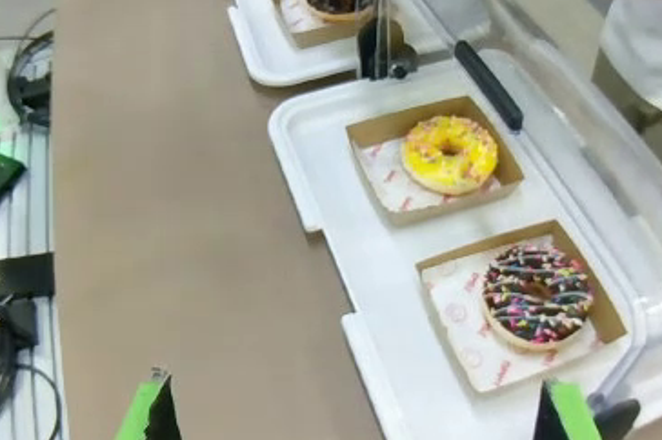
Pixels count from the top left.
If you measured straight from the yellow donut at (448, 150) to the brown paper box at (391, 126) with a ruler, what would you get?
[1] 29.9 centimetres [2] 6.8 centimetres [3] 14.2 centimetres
2

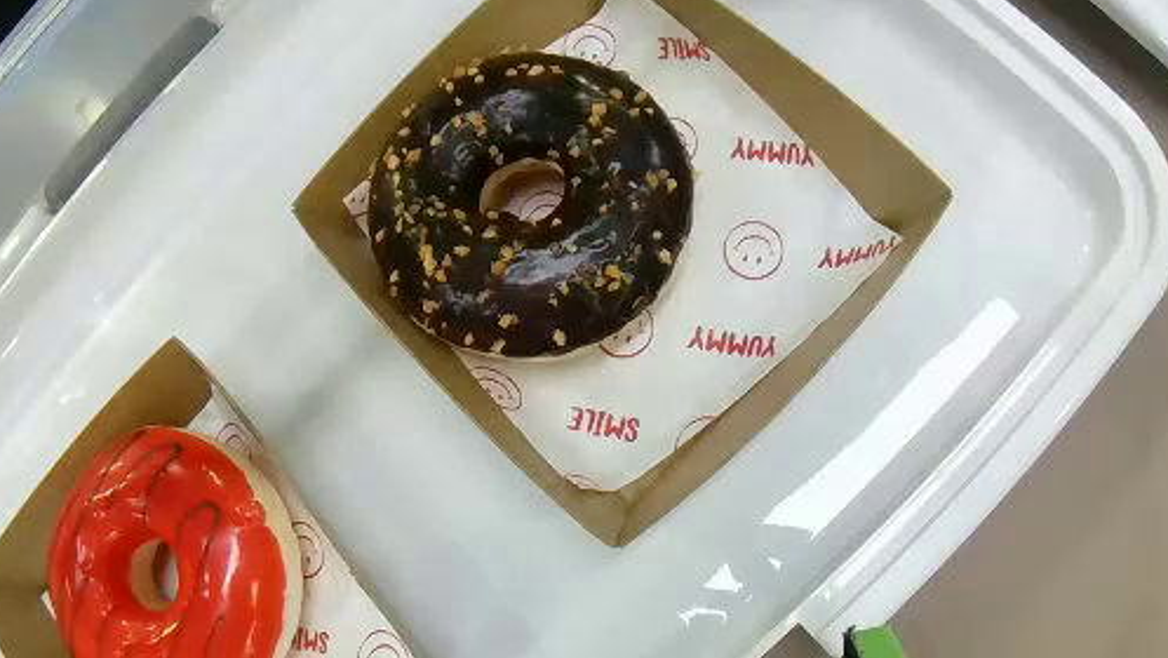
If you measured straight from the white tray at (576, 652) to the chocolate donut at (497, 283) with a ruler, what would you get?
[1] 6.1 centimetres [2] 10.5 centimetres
2

